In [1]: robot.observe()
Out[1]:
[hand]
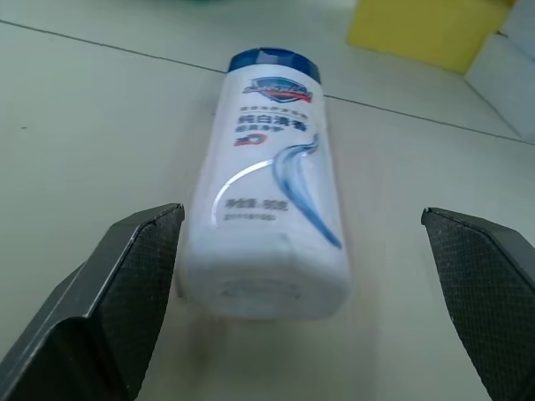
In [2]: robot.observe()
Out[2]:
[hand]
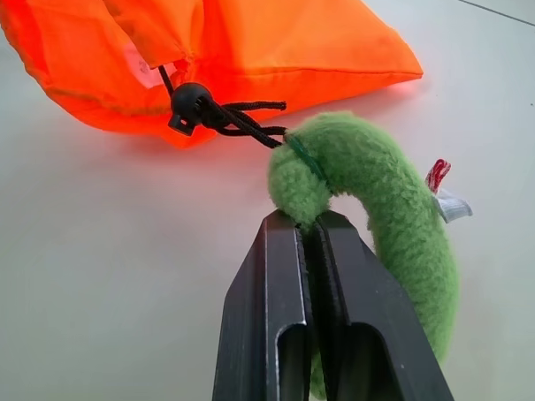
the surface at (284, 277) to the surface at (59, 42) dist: 0.161 metres
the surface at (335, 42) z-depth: 0.187 metres
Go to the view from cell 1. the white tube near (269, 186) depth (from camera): 0.098 metres
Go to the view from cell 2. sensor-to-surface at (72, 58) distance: 0.160 metres
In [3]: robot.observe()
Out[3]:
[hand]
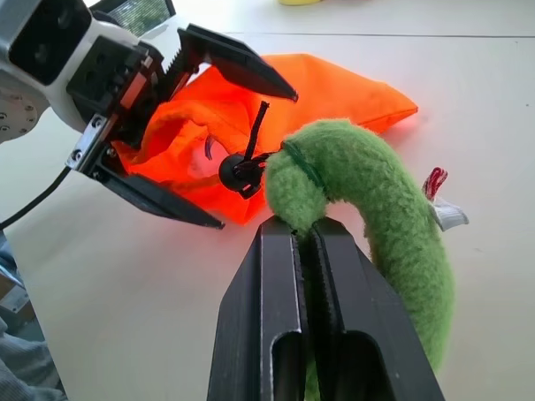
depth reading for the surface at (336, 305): 0.062 metres
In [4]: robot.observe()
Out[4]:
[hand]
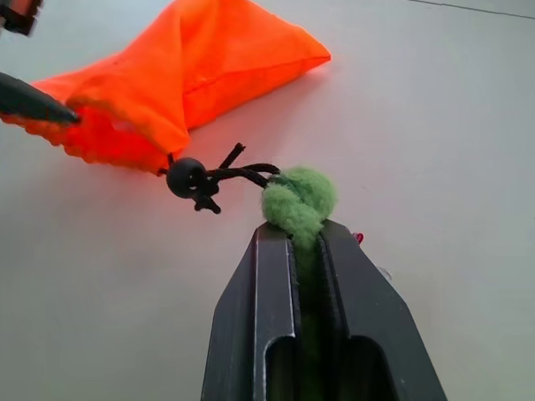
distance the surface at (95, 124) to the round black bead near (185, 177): 0.082 metres
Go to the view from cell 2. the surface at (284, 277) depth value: 0.065 metres
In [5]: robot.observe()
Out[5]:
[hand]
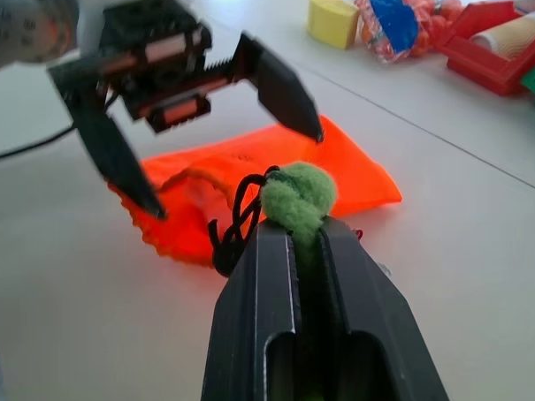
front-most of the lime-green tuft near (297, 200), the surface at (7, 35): the lime-green tuft near (297, 200)
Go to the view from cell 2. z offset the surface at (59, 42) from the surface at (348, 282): 0.093 metres
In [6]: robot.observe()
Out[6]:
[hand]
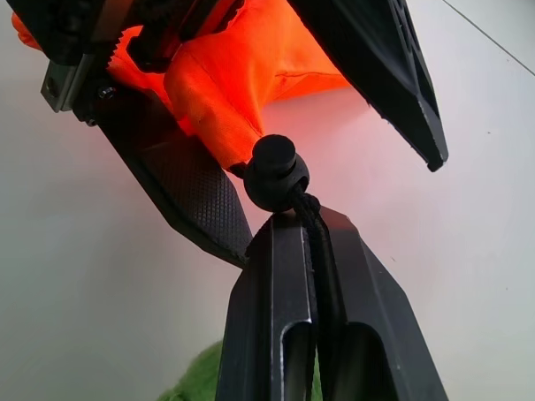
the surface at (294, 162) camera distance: 0.083 metres
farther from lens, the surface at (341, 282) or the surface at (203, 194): the surface at (203, 194)
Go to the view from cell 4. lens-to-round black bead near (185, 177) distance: 0.129 metres
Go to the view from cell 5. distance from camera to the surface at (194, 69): 0.184 metres
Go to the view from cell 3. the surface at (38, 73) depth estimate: 0.167 metres
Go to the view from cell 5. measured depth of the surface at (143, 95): 0.171 metres
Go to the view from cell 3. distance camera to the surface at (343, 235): 0.086 metres
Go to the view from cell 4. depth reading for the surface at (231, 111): 0.243 metres
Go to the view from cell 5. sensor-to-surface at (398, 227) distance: 0.258 metres
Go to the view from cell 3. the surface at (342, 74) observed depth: 0.240 metres
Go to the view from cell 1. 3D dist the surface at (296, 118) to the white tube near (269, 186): 0.042 metres
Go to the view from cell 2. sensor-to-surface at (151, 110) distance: 0.163 metres
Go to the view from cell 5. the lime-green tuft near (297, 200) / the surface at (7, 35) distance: 0.224 metres
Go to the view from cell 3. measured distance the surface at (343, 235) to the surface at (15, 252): 0.330 metres
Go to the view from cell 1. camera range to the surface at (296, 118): 0.129 metres
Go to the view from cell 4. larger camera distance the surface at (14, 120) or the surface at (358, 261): the surface at (14, 120)
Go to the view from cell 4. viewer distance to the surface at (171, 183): 0.128 metres
